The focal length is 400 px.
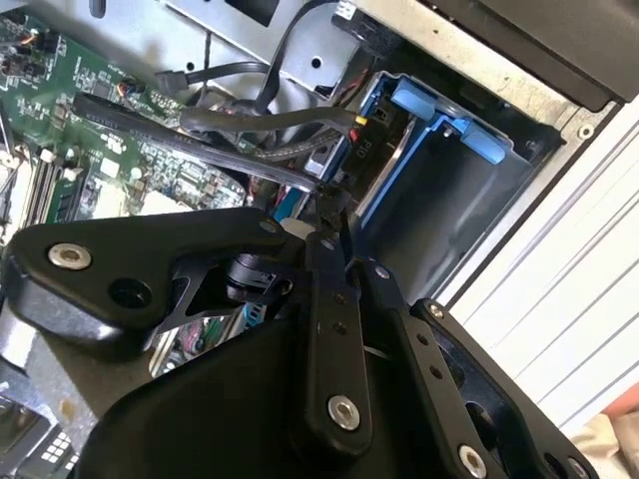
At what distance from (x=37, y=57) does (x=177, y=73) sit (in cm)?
11.9

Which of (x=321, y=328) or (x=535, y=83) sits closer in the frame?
(x=321, y=328)

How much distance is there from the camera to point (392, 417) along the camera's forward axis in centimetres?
7.5

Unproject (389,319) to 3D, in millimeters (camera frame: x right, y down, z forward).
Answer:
(18, 20, 98)

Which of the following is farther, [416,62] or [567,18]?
[416,62]

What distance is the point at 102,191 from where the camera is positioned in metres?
0.32

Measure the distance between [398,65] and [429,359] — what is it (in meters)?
0.12

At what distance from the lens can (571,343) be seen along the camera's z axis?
0.36 m

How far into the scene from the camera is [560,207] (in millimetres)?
313

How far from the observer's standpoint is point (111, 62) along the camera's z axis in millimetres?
282

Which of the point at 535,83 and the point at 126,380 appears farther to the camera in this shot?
the point at 535,83

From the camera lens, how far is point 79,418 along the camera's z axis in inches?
2.40

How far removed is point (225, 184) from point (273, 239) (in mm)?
214

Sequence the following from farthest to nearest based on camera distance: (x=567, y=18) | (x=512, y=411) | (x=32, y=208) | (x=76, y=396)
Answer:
1. (x=32, y=208)
2. (x=567, y=18)
3. (x=512, y=411)
4. (x=76, y=396)

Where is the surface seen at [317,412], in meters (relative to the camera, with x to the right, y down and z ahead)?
(0.000, 0.027, 0.061)

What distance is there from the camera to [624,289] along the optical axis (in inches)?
13.10

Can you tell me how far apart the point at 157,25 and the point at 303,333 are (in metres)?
0.28

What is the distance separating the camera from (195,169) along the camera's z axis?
0.998ft

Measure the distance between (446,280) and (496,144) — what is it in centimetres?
6.0

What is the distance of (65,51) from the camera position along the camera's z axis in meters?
0.28

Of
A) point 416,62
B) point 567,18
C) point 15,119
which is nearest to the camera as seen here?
point 567,18

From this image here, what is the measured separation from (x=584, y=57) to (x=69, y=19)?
322 millimetres

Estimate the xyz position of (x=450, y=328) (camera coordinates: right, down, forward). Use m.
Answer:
(0.036, 0.025, 0.108)
